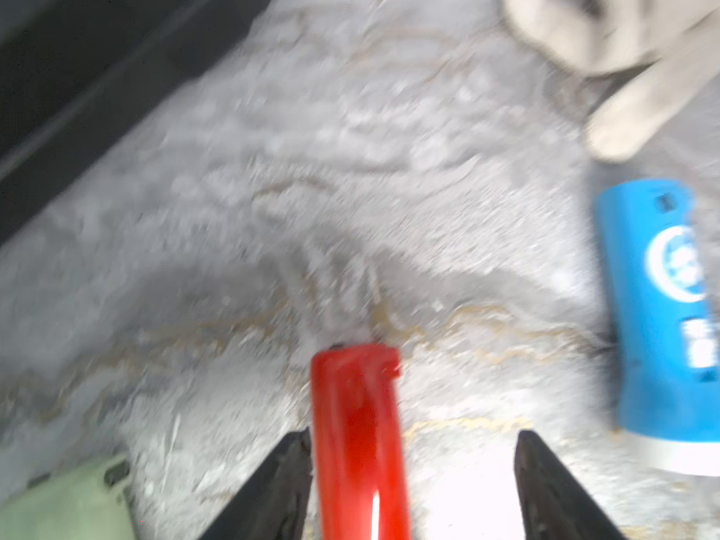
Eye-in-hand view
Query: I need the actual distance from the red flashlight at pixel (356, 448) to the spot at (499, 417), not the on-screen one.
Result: 7.3 centimetres
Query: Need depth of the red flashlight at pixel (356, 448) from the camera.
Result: 14.3 centimetres
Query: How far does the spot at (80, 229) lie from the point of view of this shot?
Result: 19.1 centimetres
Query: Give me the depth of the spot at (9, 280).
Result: 19.2 centimetres
